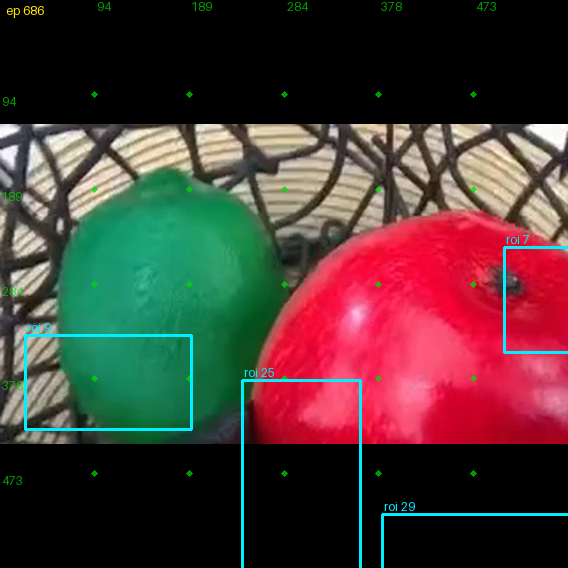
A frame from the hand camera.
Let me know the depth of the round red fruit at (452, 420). The camera is 8.4 centimeters from the round red fruit at (452, 420).
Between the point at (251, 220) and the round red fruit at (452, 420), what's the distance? It's about 10.3 centimeters.
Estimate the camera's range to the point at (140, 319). About 16.3 centimeters.
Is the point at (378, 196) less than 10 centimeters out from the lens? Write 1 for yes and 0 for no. 0
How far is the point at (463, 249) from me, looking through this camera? Roughly 10.1 centimeters from the viewpoint.
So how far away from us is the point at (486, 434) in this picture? Roughly 8.3 centimeters from the viewpoint.
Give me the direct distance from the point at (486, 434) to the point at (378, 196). Around 14.2 centimeters, point to point.
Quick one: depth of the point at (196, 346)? The camera is 16.2 centimeters from the point at (196, 346).
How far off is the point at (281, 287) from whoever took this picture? 17.3 centimeters, roughly.
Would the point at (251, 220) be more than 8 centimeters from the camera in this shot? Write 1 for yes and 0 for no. 1
